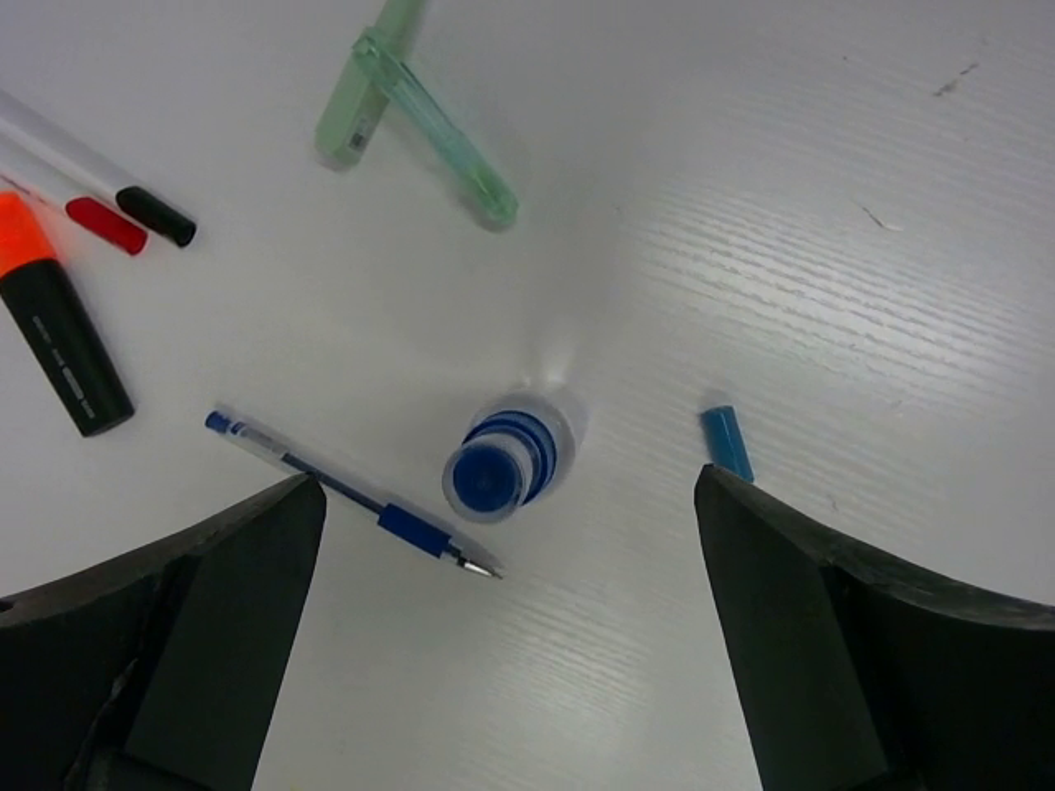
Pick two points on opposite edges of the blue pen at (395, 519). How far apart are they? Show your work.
True size ≈ 13.7 cm
Endpoints: (210, 414), (498, 578)
Apparent size = √((498 − 210)² + (578 − 414)²) = 331 px
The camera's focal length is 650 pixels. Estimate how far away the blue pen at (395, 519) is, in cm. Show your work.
Distance from the camera = focal length × true size / apparent size = 650 × 13.7 / 331 = 26.9 cm
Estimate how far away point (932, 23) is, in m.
0.233
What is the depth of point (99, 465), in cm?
28.1
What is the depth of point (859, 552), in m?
0.093
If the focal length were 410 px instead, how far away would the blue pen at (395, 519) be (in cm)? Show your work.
Distance from the camera = focal length × true size / apparent size = 410 × 13.7 / 331 = 17.0 cm
